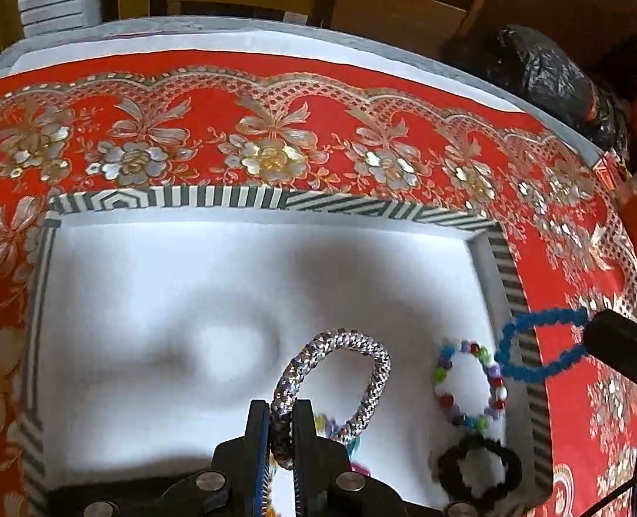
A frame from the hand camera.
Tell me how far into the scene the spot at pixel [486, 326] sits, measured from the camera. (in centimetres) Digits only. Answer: 27.1
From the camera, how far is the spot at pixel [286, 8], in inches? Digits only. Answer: 28.3
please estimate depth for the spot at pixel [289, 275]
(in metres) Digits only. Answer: 0.235
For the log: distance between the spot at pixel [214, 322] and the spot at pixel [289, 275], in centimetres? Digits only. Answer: 5.8
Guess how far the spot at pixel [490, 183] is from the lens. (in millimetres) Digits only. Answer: 372
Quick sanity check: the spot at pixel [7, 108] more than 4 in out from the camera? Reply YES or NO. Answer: YES.
